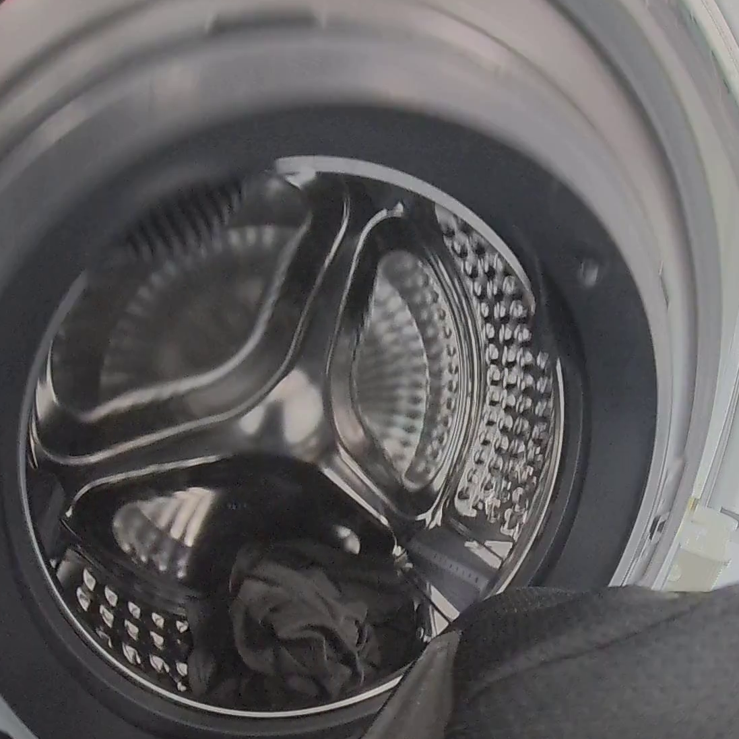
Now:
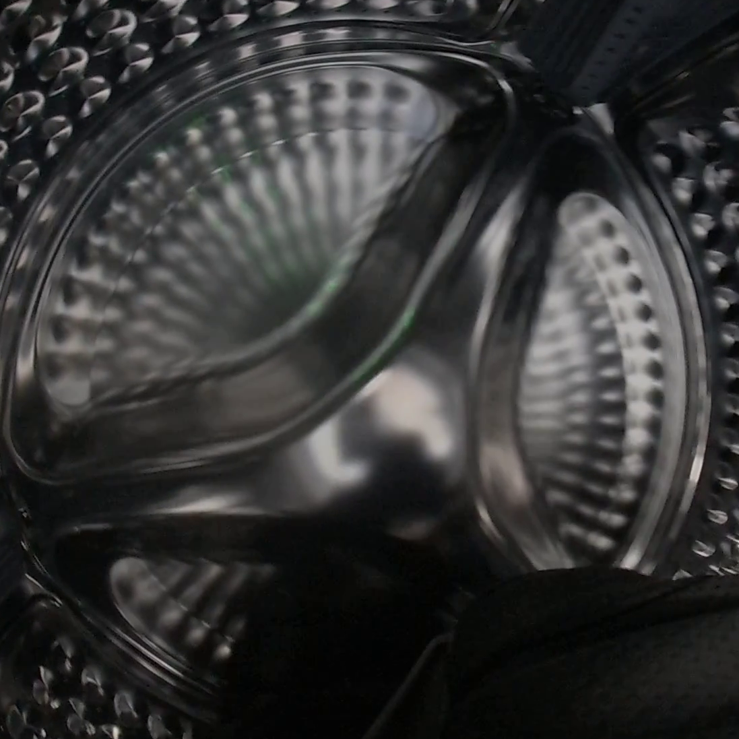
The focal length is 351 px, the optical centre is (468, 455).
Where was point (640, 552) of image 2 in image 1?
[448, 465]
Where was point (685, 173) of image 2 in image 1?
[459, 238]
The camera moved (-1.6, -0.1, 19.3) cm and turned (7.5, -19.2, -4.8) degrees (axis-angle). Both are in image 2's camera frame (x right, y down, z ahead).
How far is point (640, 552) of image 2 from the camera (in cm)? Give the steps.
Same point in image 1: (448, 465)
Lens distortion: too large to triangulate
Depth by eye ≈ 27.7 cm
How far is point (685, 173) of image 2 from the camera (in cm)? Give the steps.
Same point in image 1: (459, 238)
Lens distortion: too large to triangulate
Depth by eye ≈ 17.1 cm
